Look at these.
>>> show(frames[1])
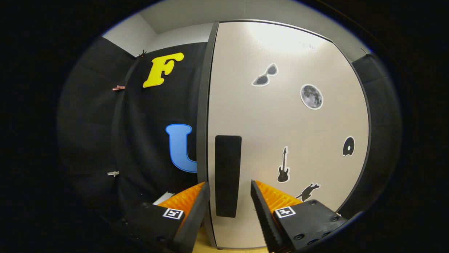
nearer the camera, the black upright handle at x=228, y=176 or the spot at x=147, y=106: the black upright handle at x=228, y=176
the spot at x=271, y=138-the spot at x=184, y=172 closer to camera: the spot at x=271, y=138
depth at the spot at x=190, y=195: 9.5 cm
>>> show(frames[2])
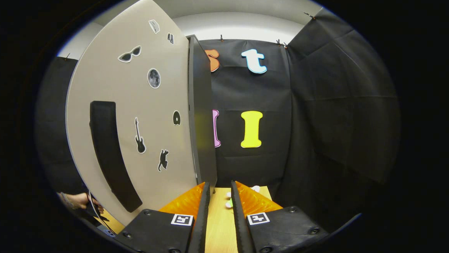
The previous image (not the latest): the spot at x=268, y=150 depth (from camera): 15.2 cm
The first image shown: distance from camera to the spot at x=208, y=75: 17.4 cm
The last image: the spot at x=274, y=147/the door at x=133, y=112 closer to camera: the door at x=133, y=112
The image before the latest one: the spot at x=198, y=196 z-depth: 9.4 cm
